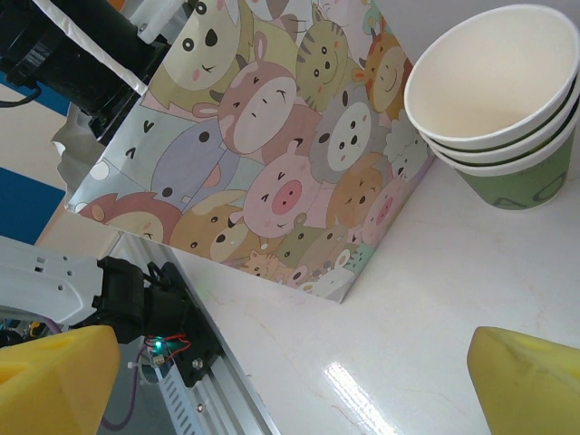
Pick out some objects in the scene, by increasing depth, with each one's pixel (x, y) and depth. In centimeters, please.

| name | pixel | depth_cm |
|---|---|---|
| green paper cup | [531, 144] | 19.3 |
| green paper cup | [497, 77] | 22.9 |
| green paper cup | [527, 182] | 23.2 |

